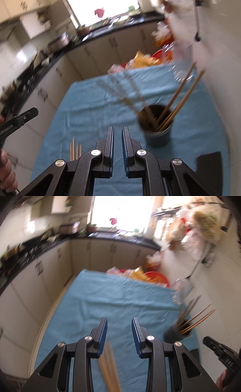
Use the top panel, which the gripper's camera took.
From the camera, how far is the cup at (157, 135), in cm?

Approximately 22.5 cm.

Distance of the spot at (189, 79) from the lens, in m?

Approximately 0.409 m.

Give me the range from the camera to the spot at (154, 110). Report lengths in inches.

Approximately 10.9 in.

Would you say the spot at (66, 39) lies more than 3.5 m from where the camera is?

No.

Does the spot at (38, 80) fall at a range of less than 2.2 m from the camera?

Yes.

